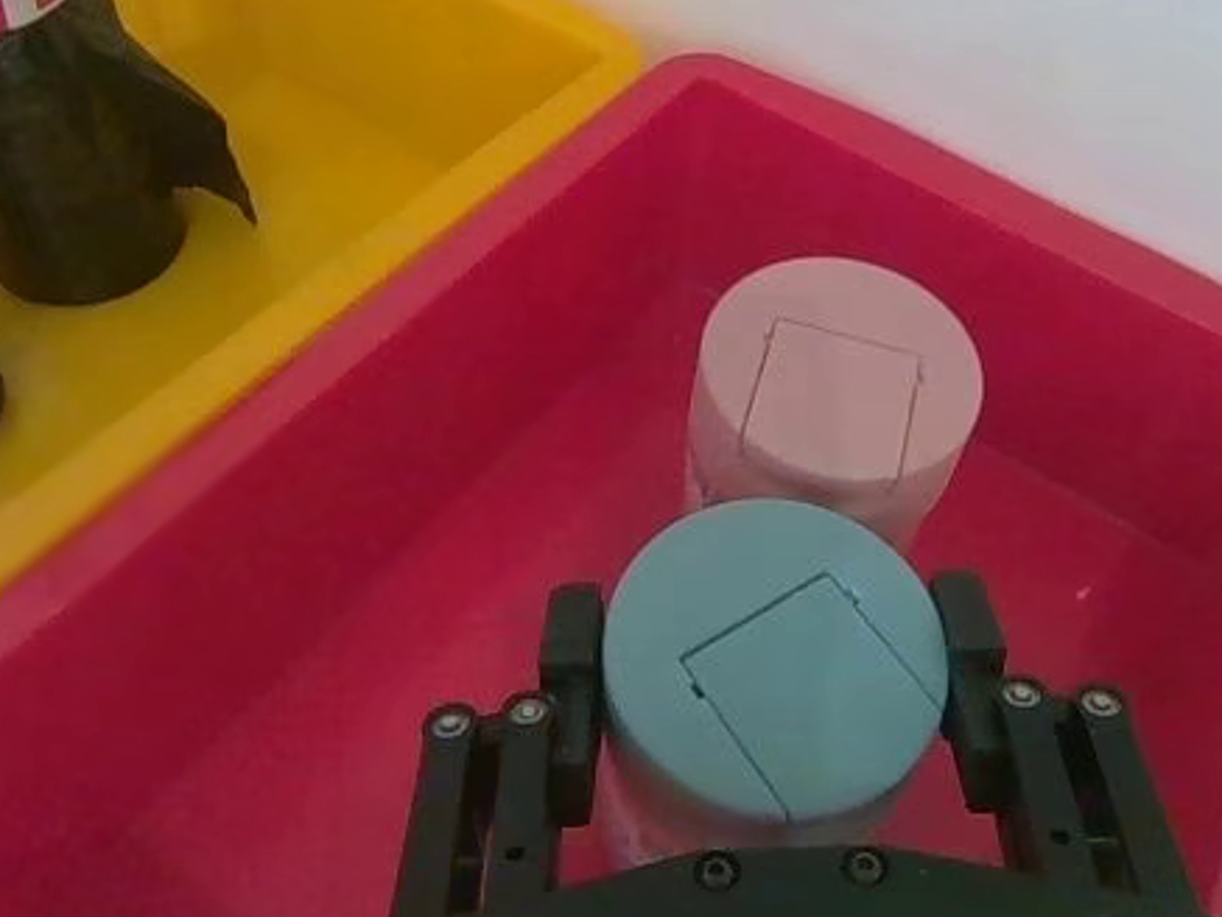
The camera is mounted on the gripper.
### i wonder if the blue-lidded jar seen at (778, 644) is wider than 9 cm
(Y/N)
N

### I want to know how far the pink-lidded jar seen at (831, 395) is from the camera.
Approximately 18.5 cm

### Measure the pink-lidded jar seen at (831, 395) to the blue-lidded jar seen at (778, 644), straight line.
Approximately 4.4 cm

